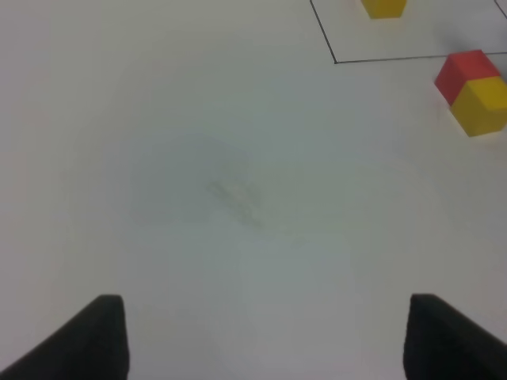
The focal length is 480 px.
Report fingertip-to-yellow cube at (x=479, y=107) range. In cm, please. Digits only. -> 36.4
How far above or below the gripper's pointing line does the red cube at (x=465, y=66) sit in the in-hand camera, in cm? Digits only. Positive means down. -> -0.9
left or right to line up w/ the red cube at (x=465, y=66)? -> right
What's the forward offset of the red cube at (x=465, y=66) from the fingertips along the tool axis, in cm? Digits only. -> 34.4
